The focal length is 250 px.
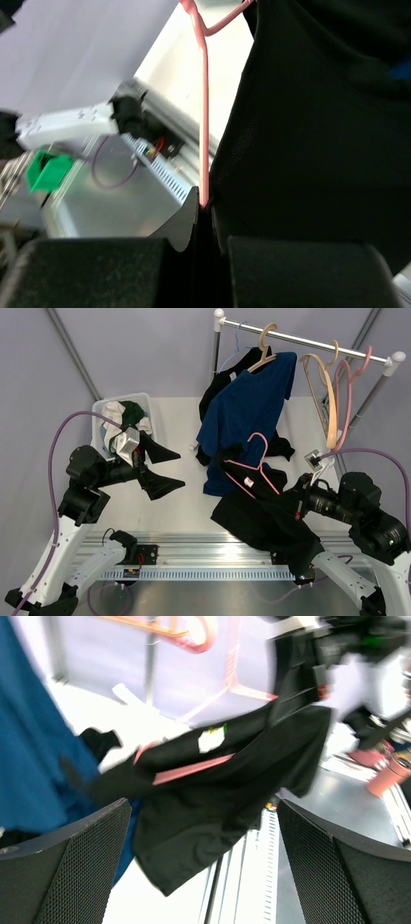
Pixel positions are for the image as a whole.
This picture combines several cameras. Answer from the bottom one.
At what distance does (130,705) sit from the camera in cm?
84.1

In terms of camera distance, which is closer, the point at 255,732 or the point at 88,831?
the point at 88,831

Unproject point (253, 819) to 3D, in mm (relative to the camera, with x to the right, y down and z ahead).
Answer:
(112, 114, 600)

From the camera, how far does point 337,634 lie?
1.153ft

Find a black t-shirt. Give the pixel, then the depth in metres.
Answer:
(212, 808), 0.619 metres

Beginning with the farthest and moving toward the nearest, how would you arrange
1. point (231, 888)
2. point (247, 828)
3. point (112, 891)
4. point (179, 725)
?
1. point (179, 725)
2. point (247, 828)
3. point (231, 888)
4. point (112, 891)

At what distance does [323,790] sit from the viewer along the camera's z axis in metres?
0.795

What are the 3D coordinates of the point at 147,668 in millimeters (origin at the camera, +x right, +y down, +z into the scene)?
(-164, -291, 700)

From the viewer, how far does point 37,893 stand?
0.067m

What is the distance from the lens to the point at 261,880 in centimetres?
54.4

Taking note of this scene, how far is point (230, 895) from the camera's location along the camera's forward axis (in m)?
0.508

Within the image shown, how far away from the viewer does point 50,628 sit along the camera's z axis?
0.799 m

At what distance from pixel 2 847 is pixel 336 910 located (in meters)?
0.540

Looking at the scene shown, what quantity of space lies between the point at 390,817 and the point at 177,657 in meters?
0.843

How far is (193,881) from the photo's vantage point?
1.675ft

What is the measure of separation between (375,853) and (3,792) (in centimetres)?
36.6

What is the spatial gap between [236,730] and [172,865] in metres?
0.321

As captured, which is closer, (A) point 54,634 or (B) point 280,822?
(B) point 280,822
